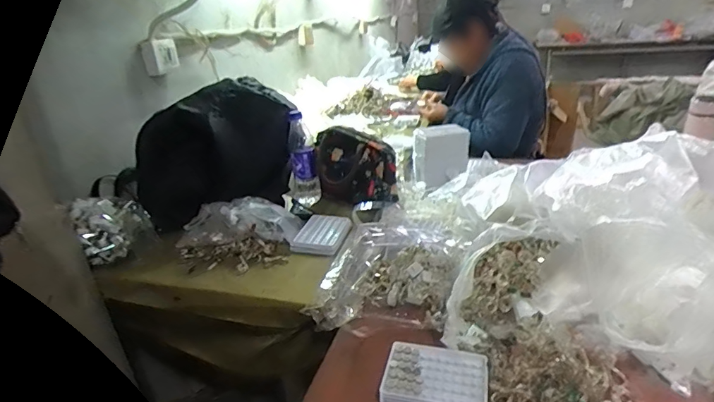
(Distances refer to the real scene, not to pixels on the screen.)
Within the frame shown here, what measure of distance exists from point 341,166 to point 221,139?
12.00 inches

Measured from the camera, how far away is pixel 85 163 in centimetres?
117.9

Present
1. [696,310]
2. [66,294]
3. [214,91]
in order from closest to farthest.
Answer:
[696,310] < [66,294] < [214,91]

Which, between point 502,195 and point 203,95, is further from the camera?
point 203,95

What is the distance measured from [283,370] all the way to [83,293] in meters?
0.422

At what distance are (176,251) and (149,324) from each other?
15.9cm

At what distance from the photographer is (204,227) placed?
0.961 meters

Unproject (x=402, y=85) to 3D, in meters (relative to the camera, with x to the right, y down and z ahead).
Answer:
(0.278, -0.706, 2.634)

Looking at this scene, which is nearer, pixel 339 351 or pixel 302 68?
pixel 339 351

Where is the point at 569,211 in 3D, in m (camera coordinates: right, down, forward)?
(0.255, 0.013, 0.518)

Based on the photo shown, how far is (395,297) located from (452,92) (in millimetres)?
1206

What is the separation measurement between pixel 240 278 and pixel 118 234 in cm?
27.9

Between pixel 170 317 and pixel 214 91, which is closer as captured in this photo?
pixel 170 317

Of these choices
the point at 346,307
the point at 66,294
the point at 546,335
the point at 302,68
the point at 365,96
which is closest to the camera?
the point at 546,335

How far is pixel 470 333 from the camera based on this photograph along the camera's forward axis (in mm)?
655

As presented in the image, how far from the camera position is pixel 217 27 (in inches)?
65.91

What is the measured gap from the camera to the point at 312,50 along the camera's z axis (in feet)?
8.381

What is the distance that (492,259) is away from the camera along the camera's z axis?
72.4cm

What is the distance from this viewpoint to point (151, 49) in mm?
1275

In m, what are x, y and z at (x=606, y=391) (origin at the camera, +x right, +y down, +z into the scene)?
(0.294, 0.225, 0.508)

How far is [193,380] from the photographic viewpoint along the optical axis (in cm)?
117.0

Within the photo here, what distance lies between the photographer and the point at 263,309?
730 millimetres

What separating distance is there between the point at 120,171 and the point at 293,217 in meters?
0.570
